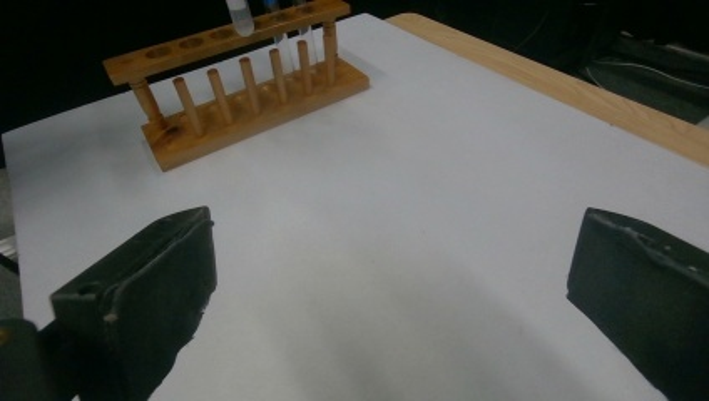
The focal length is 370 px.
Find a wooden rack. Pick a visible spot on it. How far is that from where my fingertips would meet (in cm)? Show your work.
Where the fingertips would meet: pixel (382, 221), depth ~ 11.2 cm
Wooden rack: pixel (188, 134), depth ~ 35.4 cm
Forward = object depth - fingertip depth = 35.4 - 11.2 = 24.2 cm
Right of the fingertips ~ -17.1 cm
Down from the fingertips ~ -7.1 cm
Distance = sqrt(forward**2 + right**2 + down**2) = sqrt(24.2**2 + (-17.1)**2 + (-7.1)**2) = 30.5 cm
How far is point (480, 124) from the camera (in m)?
0.370
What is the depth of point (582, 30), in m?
1.425
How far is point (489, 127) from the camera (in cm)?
36.5
